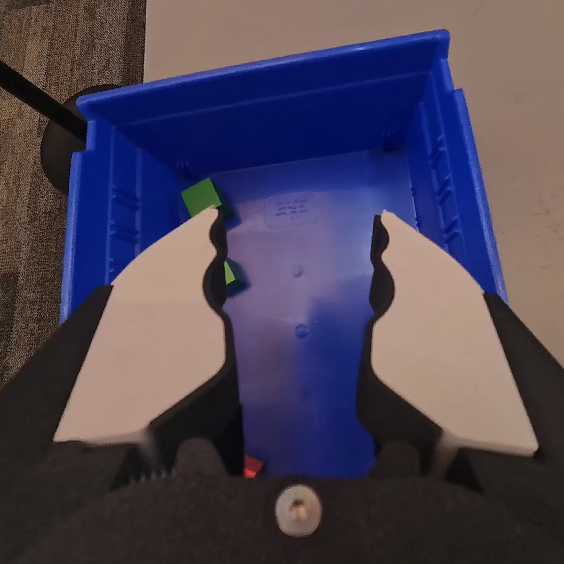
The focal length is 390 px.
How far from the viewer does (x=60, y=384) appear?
0.07 m

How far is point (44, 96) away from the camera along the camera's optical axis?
0.95 m

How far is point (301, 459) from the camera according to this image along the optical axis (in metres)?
0.27

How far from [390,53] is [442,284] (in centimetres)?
15.8

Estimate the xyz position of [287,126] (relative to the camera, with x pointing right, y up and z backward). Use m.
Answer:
(0.005, 0.107, -0.253)

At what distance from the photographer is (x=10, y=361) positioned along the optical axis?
1.22m

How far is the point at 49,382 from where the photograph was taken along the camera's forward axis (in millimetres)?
73

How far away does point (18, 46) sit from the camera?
136.6 centimetres

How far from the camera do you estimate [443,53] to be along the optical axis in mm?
187

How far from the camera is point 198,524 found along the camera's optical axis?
5.2 centimetres

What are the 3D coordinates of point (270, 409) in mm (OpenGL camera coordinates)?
(-6, -86, -280)

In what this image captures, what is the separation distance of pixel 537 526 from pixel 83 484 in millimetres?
63

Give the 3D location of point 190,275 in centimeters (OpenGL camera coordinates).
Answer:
(-2.2, 0.2, -9.6)

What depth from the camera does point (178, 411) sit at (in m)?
0.07
